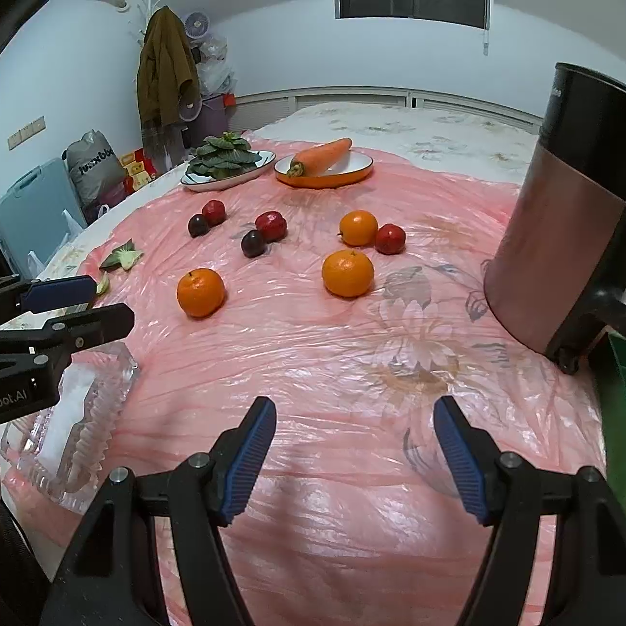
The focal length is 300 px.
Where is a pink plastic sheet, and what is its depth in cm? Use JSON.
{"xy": [356, 529], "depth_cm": 12.0}
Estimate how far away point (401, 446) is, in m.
0.159
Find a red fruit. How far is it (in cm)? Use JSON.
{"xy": [391, 238], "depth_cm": 28.4}
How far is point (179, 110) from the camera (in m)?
1.223
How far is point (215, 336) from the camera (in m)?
0.217
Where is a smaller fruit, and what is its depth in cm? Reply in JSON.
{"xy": [358, 227], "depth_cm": 29.4}
